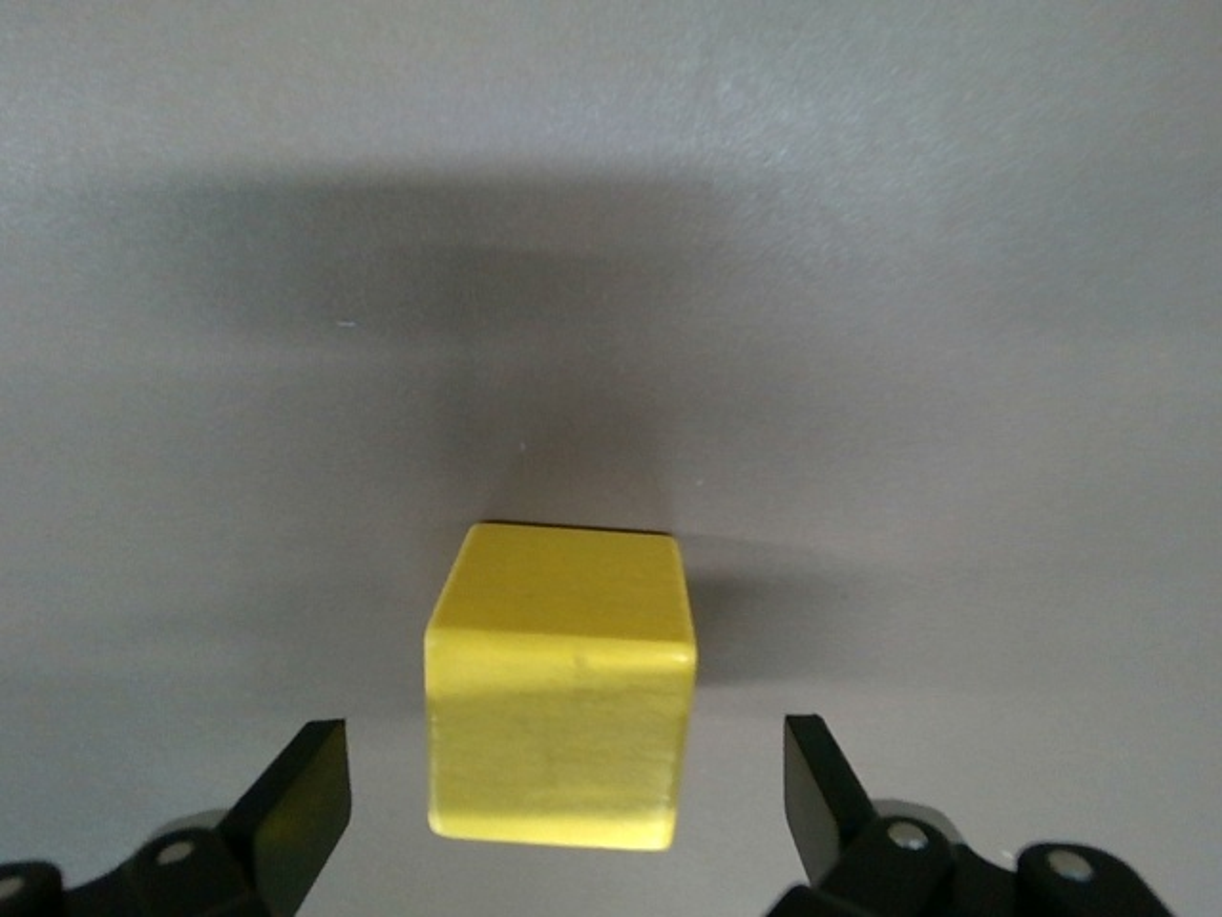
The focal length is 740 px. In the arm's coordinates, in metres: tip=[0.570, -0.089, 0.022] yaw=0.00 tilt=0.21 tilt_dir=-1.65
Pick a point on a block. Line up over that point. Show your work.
Block: at (558, 679)
Spot straight below the gripper: (567, 730)
Gap right in the image ≈ 0.001 m
Gap up in the image ≈ 0.029 m
Image right, in the arm's axes = (cos(yaw), sin(yaw)) = (cos(0.00), sin(0.00)) = (1.000, 0.000)
Image up, in the arm's axes = (-sin(yaw), cos(yaw)) = (0.000, 1.000)
Move = gap right * image right + gap up * image up = 0.001 * (1.000, 0.000) + 0.029 * (0.000, 1.000) = (0.001, 0.029) m
Target = tip + move = (0.570, -0.089) + (0.001, 0.029) = (0.571, -0.060) m
Length of the move = sqrt(0.001^2 + 0.029^2) = 0.029 m
Lined up already (within 0.02 m)? 0.029 >= 0.02, so no
